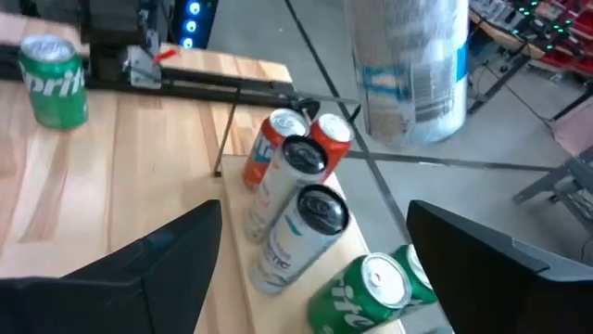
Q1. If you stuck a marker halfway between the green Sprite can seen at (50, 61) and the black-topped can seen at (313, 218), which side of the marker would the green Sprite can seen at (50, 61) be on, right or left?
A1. Left.

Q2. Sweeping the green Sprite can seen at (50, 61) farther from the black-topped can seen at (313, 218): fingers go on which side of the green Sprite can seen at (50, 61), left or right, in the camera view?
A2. Right.

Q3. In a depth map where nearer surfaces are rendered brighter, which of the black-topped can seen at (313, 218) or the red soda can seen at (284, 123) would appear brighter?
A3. The black-topped can.

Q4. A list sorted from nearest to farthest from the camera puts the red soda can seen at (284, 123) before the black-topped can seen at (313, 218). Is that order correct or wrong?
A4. Wrong.

